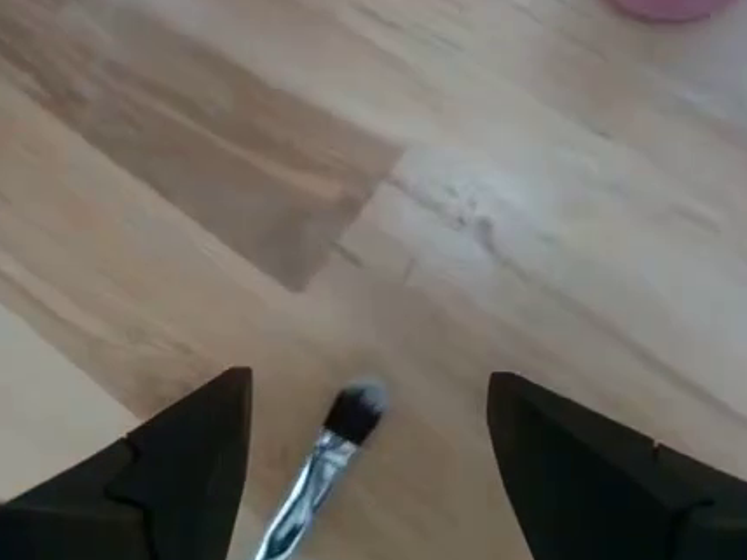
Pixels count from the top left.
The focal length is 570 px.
1. What lateral correction lines the TCP up with the thin brush at <318, 477>?
Left 1.1cm
2. In gripper-forward terms, how far away is the thin brush at <318, 477> from the tips?
0.5cm
3. Is moving up or moving down in the wrist cam view what aims the gripper at the thin brush at <318, 477>?
Down
